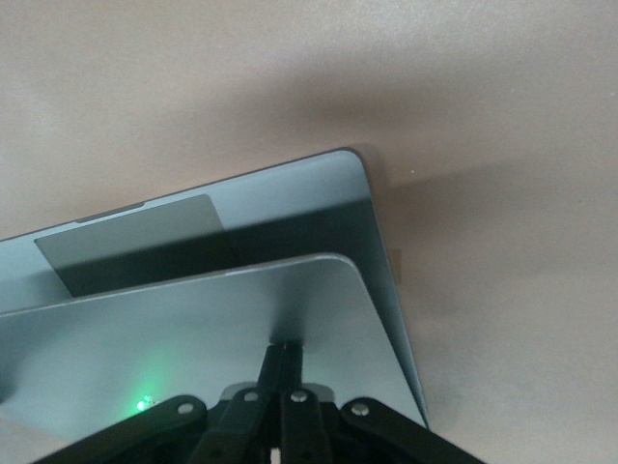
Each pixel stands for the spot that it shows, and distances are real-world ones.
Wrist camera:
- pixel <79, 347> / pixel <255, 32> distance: 18 cm.
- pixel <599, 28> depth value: 15 cm.
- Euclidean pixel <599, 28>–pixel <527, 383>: 19 cm.
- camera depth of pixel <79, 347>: 19 cm.
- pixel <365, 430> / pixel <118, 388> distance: 17 cm.
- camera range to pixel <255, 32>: 17 cm.
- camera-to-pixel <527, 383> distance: 23 cm.
